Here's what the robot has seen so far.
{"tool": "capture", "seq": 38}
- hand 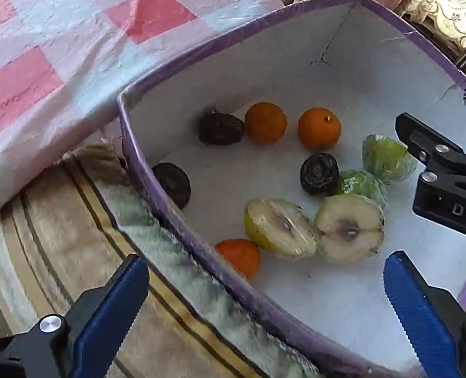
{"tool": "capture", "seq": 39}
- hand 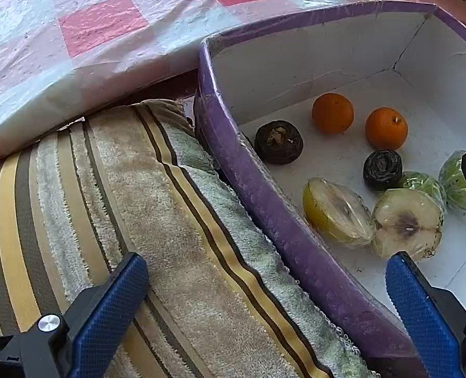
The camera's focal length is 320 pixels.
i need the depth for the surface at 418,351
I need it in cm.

7.5

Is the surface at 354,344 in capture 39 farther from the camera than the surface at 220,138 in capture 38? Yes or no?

no

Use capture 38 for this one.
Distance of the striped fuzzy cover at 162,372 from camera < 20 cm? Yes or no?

yes

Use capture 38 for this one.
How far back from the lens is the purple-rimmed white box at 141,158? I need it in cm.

15.9

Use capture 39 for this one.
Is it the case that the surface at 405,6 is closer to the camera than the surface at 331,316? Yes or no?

no

